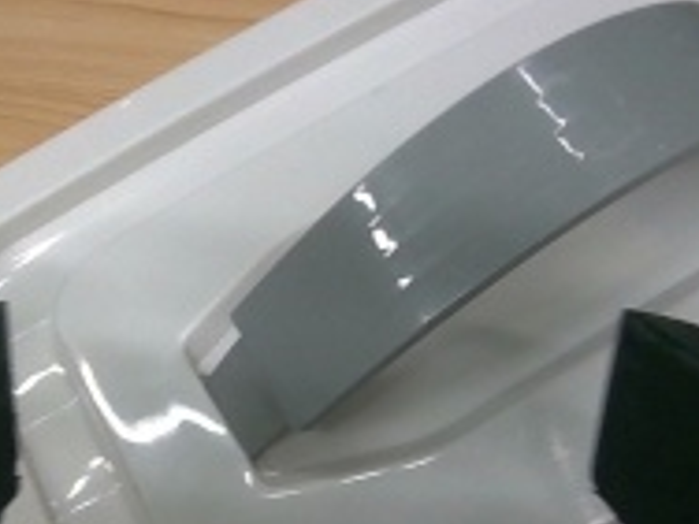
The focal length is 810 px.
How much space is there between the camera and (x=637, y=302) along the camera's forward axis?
158 millimetres

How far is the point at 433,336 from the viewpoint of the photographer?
0.16m

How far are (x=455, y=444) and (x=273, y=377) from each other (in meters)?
0.04

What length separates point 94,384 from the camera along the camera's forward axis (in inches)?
6.14

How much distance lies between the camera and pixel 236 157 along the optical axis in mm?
187

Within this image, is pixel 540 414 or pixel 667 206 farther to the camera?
pixel 667 206

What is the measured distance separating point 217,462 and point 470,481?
0.04 metres

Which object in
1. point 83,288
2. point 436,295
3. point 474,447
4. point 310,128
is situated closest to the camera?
point 436,295

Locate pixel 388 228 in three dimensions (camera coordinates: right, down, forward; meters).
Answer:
(0.005, -0.005, 0.124)

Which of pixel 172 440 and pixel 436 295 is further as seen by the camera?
pixel 172 440

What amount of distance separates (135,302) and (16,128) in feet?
0.23

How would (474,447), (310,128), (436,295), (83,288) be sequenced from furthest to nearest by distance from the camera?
1. (310,128)
2. (83,288)
3. (474,447)
4. (436,295)

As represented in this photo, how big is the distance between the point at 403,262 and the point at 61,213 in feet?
0.30

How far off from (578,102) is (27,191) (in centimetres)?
11.6

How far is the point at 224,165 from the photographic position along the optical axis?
0.610 ft

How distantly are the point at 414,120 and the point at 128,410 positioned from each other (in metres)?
0.09

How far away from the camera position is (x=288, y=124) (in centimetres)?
19.2

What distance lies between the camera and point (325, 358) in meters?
0.13

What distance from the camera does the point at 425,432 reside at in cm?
14.6

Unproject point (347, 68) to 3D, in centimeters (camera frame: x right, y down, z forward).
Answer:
(-0.1, -4.6, 20.1)

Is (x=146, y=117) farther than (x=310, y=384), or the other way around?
(x=146, y=117)

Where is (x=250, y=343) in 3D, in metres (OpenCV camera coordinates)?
(-0.017, 0.014, 0.134)

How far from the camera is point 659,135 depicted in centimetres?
12.4
